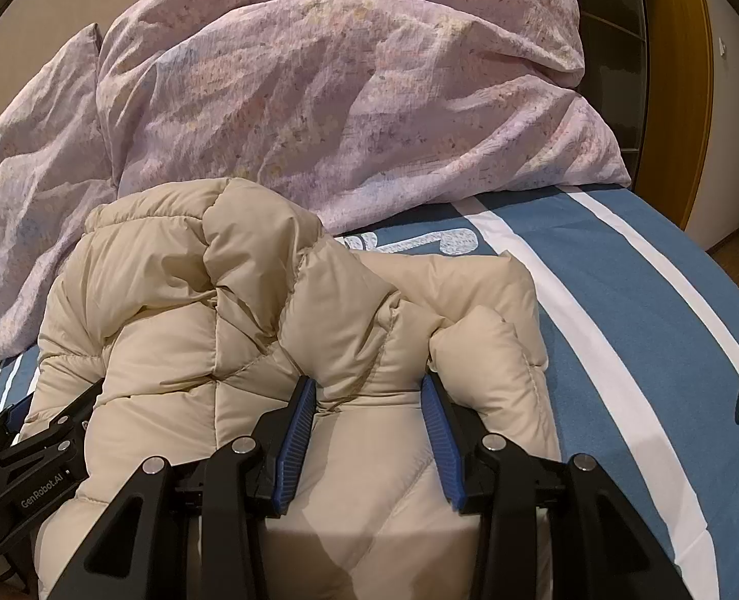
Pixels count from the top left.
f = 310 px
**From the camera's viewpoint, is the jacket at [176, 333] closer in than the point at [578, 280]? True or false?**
true

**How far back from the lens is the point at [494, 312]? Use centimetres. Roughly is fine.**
approximately 10 centimetres

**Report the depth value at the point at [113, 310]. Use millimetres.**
approximately 99 millimetres

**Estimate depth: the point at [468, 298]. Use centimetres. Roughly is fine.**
approximately 12 centimetres

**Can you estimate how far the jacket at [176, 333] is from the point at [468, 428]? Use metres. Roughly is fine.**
approximately 0.10 metres

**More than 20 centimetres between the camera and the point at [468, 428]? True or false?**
false

